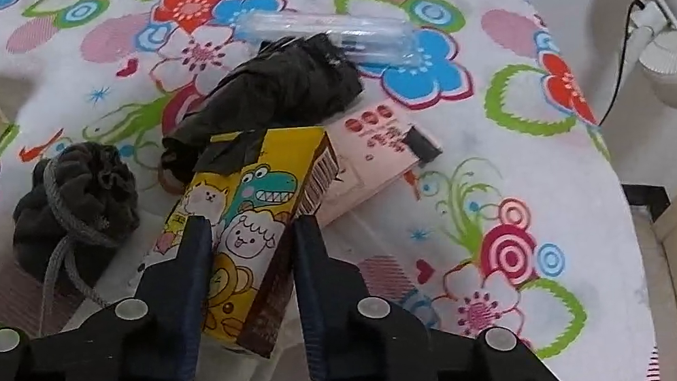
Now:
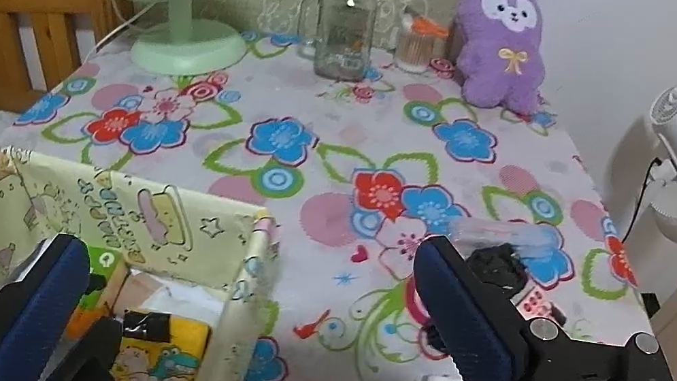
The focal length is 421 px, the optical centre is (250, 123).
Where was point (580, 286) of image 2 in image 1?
[480, 109]
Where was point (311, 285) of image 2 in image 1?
[58, 104]
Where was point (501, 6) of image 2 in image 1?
out of view
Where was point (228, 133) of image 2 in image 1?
out of view
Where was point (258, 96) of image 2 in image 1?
out of view
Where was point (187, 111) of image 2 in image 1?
out of view
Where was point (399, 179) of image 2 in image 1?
out of view
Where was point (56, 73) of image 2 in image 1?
out of view
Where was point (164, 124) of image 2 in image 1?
out of view
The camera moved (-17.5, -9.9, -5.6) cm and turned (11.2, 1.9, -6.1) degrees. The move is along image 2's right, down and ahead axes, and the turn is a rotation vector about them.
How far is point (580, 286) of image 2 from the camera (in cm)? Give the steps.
Match in image 1: (480, 109)
Lens distortion: too large to triangulate
Estimated depth ≈ 26.8 cm
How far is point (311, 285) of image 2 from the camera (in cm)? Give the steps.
Match in image 1: (58, 104)
Lens distortion: too large to triangulate
Estimated depth ≈ 29.6 cm
